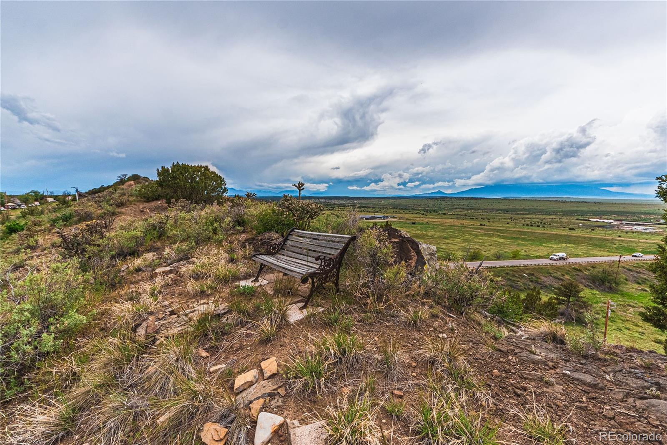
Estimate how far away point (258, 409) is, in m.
2.391
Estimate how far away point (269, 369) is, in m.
2.861
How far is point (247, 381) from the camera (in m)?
2.711
